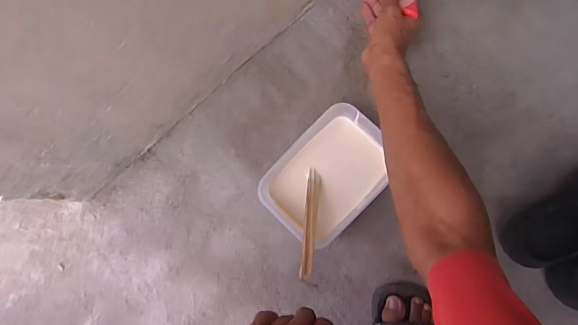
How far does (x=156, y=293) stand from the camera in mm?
645

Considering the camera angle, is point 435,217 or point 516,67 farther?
point 516,67

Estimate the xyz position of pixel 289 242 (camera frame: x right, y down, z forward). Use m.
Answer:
(0.001, 0.135, 0.625)

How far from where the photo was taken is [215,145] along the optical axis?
0.645 m

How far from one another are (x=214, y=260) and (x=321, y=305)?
0.194m

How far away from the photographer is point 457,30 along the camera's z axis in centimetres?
60.9

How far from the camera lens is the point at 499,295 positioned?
275 mm

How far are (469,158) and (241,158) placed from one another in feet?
1.225

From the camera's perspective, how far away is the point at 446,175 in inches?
14.50

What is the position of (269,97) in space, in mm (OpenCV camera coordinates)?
(-34, -112, 637)

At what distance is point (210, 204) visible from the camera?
2.110 feet

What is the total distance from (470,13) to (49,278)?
2.821 feet

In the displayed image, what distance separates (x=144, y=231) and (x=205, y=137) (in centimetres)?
19.6

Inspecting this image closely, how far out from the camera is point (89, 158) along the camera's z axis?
0.533 metres

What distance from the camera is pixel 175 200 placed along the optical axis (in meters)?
0.651

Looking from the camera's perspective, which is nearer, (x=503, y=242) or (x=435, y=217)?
(x=435, y=217)

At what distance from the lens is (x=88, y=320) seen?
2.148 feet

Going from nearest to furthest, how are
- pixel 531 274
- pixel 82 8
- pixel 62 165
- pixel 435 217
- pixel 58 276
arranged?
1. pixel 82 8
2. pixel 435 217
3. pixel 62 165
4. pixel 531 274
5. pixel 58 276

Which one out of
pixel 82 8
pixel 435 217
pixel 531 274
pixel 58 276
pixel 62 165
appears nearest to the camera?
pixel 82 8

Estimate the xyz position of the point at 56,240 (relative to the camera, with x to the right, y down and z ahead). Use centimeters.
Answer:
(-41.7, 14.0, 66.5)

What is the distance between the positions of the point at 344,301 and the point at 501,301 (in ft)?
1.205

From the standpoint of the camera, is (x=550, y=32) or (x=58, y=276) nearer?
(x=550, y=32)

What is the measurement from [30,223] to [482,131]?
80.5cm
